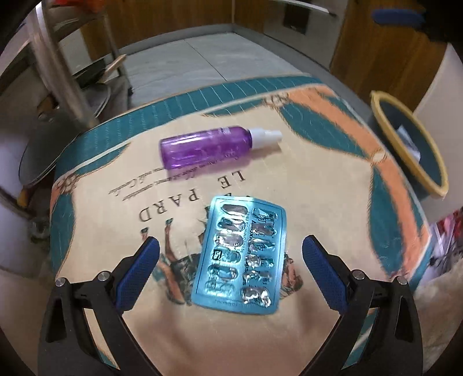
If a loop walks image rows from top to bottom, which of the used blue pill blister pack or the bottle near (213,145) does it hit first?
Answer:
The bottle
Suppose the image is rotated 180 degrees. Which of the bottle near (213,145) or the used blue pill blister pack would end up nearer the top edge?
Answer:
The used blue pill blister pack
